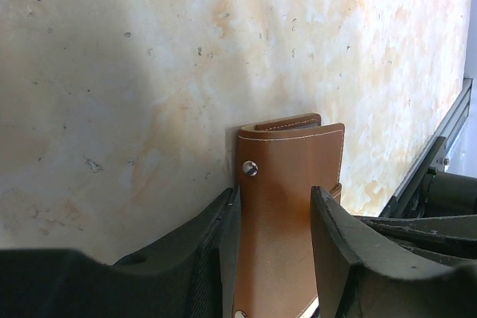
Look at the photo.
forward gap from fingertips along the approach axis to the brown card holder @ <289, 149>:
1.9 centimeters
